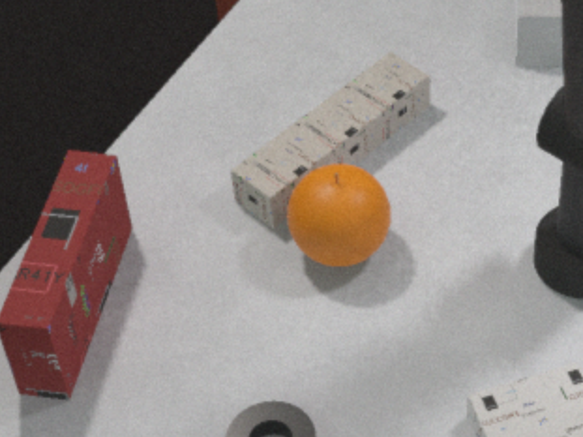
The depth at the spot at x=282, y=160 is 127.7 centimeters.
From the viewpoint of this photo, the spot at x=578, y=160 is 110.4 centimeters away.
From the look of it, the box at x=540, y=428 is 109.9 centimeters from the camera.
Seen from the camera, the spot at x=96, y=316 lies at a depth of 122.1 centimeters.
The camera is separated from the spot at x=313, y=242 by 120.5 centimeters.
The photo places the spot at x=548, y=383 at a depth of 112.4 centimeters.
